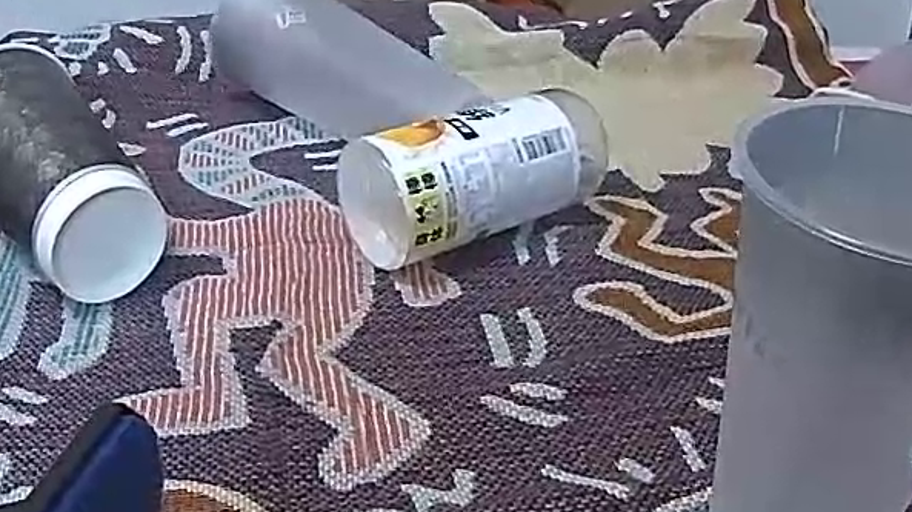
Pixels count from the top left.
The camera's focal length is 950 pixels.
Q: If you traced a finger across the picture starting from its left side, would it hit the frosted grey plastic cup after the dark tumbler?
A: yes
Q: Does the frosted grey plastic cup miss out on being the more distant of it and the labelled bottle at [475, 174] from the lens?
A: yes
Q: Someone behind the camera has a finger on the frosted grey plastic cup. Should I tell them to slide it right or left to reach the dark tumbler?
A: left
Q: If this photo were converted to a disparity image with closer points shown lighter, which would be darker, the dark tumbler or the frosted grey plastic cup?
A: the dark tumbler
